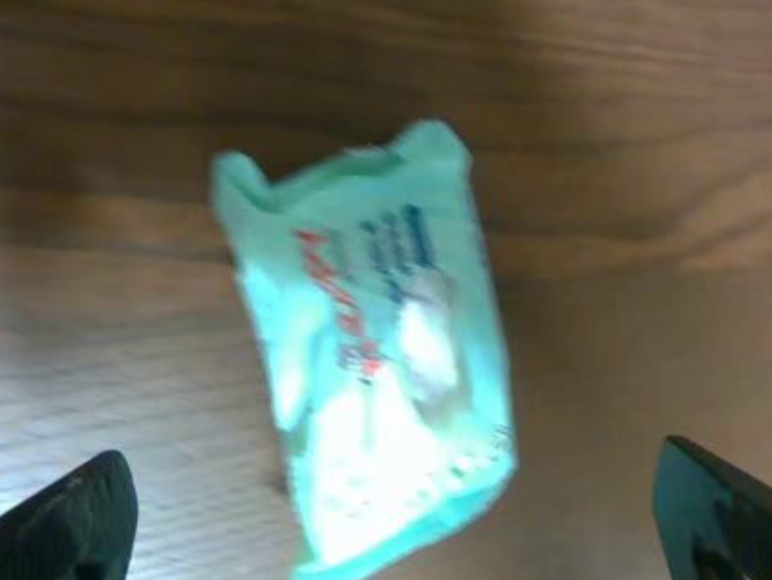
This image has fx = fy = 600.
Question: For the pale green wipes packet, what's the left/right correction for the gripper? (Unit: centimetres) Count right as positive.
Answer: -0.6

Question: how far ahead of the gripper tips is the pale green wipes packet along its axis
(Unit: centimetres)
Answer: 6.5

